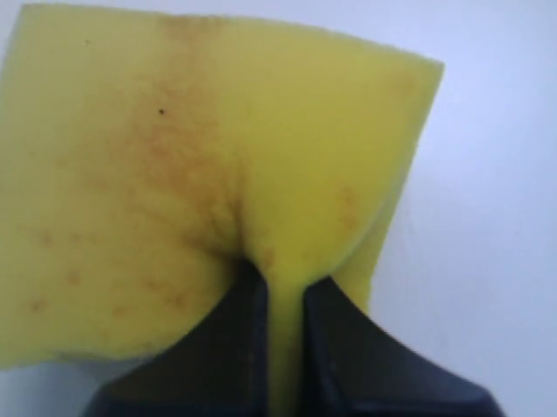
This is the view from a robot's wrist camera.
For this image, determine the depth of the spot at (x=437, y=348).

14 cm

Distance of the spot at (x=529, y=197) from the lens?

15 cm

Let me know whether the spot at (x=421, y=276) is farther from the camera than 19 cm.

No

